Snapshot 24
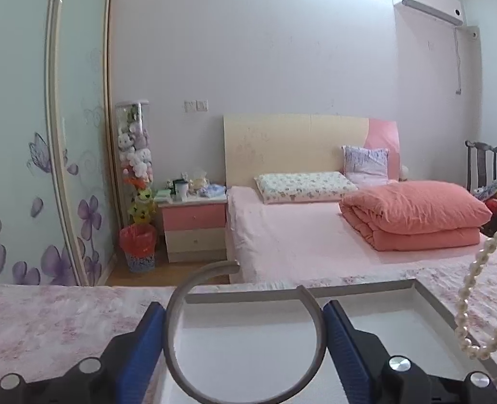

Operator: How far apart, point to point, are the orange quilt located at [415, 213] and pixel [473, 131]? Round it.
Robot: About 2.3 m, straight-line.
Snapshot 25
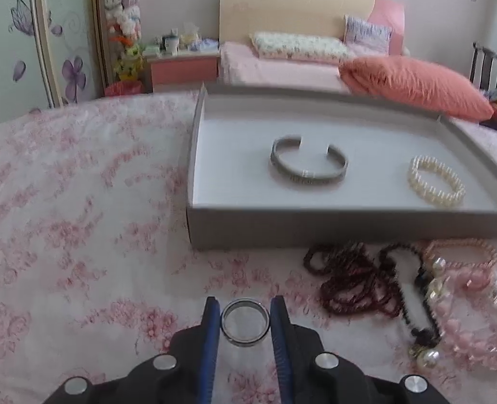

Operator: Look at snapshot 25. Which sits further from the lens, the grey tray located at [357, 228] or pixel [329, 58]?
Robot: Pixel [329, 58] is further.
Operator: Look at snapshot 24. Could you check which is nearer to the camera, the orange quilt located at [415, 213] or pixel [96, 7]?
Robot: The orange quilt located at [415, 213] is nearer the lens.
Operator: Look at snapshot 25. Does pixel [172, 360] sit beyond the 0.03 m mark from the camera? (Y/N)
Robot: Y
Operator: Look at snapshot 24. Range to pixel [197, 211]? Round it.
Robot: 2.0 m, roughly.
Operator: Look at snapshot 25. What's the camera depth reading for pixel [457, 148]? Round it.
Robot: 0.3 m from the camera.
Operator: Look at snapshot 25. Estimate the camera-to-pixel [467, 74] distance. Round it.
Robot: I'd estimate 2.2 m.
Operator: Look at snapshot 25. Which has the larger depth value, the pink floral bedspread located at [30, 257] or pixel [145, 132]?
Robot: Pixel [145, 132] is further away.
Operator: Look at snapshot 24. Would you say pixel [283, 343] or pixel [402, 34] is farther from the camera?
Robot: The more distant is pixel [402, 34].
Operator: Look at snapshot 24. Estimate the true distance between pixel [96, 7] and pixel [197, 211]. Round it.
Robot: About 1.7 m apart.
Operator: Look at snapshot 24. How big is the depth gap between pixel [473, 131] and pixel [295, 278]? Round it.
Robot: Around 1.4 m deeper.
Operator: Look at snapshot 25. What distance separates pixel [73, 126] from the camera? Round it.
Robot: I'd say 0.3 m.
